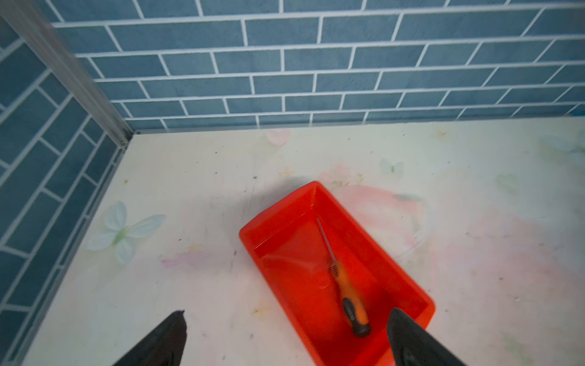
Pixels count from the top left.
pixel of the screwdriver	x=340, y=278
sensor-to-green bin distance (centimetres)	no green bin in view
